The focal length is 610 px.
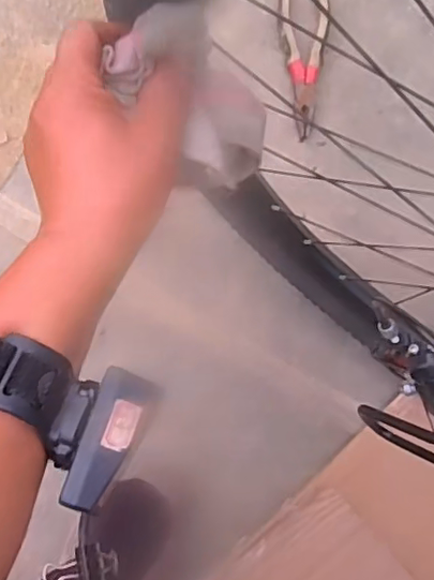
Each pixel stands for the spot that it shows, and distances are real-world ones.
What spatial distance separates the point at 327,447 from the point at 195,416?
0.140 metres

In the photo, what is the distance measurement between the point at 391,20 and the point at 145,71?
46.4cm

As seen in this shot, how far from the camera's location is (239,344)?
2.135ft

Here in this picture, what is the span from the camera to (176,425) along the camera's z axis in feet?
2.095

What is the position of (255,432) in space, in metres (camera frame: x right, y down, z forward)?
(0.040, 0.149, 0.645)

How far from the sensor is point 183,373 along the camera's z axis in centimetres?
64.6

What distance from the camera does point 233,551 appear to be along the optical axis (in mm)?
626

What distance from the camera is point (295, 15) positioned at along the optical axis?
2.242 ft

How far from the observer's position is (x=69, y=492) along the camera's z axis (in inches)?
11.27

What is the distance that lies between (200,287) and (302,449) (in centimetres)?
19.9

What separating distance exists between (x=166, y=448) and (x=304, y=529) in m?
0.161

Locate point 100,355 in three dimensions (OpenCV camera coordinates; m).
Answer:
(-0.125, 0.069, 0.649)

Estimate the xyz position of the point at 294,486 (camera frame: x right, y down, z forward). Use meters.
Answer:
(0.079, 0.202, 0.636)

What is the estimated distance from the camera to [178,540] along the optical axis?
624 millimetres

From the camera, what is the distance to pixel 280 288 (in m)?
0.649

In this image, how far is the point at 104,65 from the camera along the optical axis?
328 millimetres
